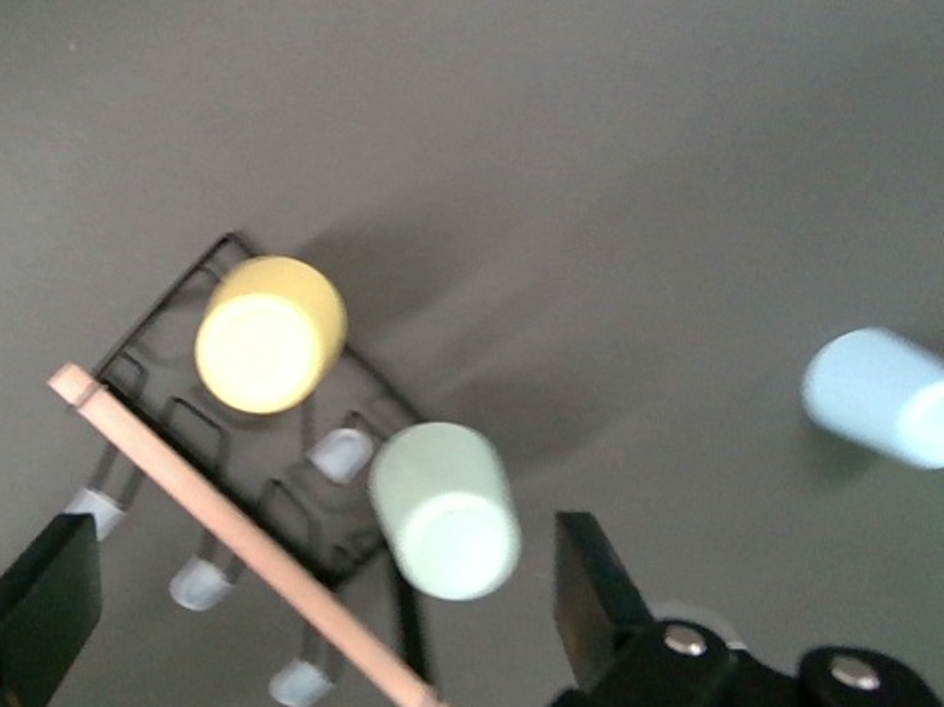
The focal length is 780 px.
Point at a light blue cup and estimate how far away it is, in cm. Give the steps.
Location: (896, 401)
Endpoints: (880, 454), (923, 348)
Size in the image = sqrt((923 - 880)^2 + (454 - 348)^2) = 114 px
True size: about 7.4 cm
Depth = focal length * true size / size in the image = 780 * 7.4 / 114 = 50.6 cm
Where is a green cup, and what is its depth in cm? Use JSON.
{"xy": [445, 511], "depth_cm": 37.3}
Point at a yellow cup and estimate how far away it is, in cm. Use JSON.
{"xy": [269, 331], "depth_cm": 35.6}
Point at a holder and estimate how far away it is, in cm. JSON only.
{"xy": [161, 323], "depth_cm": 50.7}
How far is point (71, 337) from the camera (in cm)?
50.4
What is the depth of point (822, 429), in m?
0.55
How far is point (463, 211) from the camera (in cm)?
50.5
